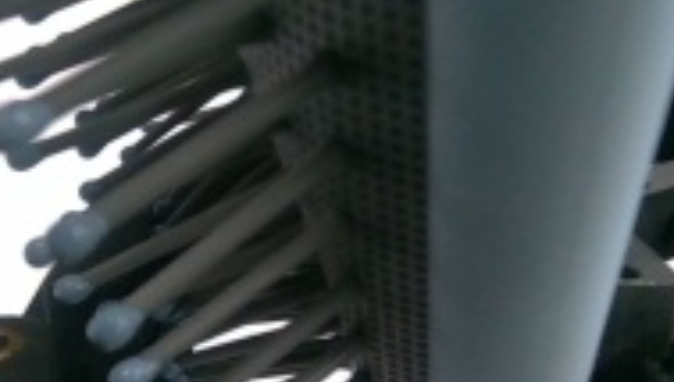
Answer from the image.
Pixel (304,208) — depth?
a: 7.4 cm
b: 3.6 cm
a
Can you tell how far the hairbrush seen at (568,162) is from the camera?
a: 5.8 cm
b: 2.6 cm
c: 3.9 cm
d: 8.7 cm
a
In terms of distance from the camera, does pixel (19,240) exceed pixel (479,351)?
a: Yes
b: No
a
Depth to pixel (647,101), please.
a: 1.7 cm
b: 3.1 cm
c: 5.7 cm
d: 0.9 cm
c
Is pixel (426,315) in excess of 5.6 cm from the lens?
a: Yes
b: No
a
